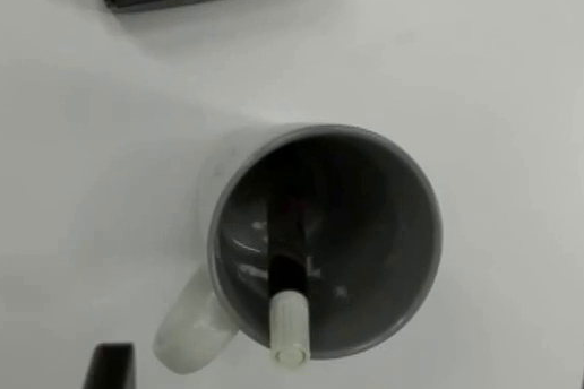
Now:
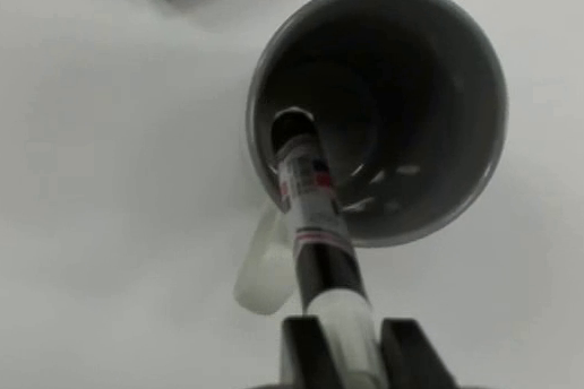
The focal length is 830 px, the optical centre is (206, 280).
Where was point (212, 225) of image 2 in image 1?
[123, 239]
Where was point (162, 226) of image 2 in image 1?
[75, 232]
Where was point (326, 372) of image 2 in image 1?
on the gripper
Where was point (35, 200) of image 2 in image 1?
out of view
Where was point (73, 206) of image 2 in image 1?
out of view
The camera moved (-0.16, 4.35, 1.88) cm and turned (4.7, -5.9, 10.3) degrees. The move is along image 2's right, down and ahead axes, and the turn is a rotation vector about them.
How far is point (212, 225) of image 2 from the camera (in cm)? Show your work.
In image 1: (123, 239)
Lens distortion: small
Without the rotation = (123, 239) rotated by (-4.7, 5.9, -10.3) degrees = (208, 315)
Shift in y = 315 - 225 = 90 px
Pixels from centre = 315 - 280 = 35 px
Depth = (focal length * move down - pixels from centre * move ahead) / shift = (830 * 4.35 - 35 * 1.88) / 90 = (3610.5 - 65.8) / 90 = 3544.7 / 90 = 39.4 cm
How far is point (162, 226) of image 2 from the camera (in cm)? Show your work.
In image 1: (75, 232)
Lens distortion: small
Without the rotation = (75, 232) rotated by (-4.7, 5.9, -10.3) degrees = (161, 316)
Shift in y = 316 - 226 = 90 px
Pixels from centre = 316 - 280 = 36 px
Depth = (focal length * move down - pixels from centre * move ahead) / shift = (830 * 4.35 - 36 * 1.88) / 90 = (3610.5 - 67.68) / 90 = 3542.82 / 90 = 39.4 cm
